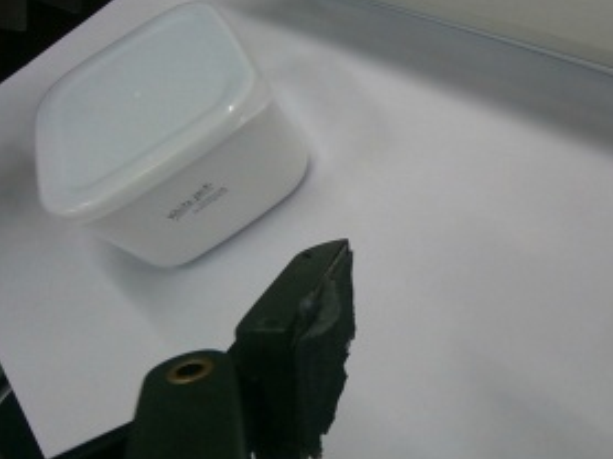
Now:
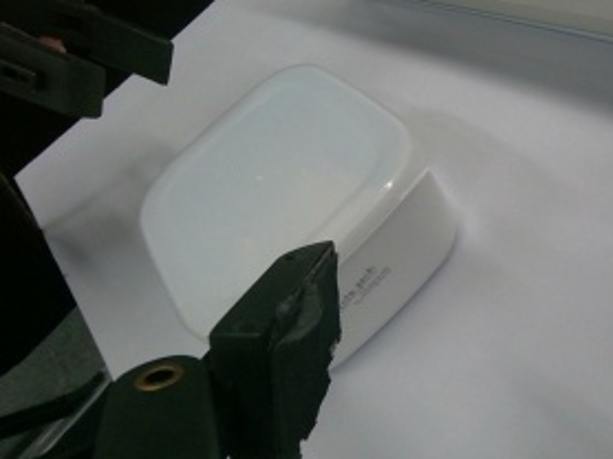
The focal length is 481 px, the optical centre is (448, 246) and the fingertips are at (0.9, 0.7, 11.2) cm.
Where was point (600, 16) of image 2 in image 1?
[529, 27]
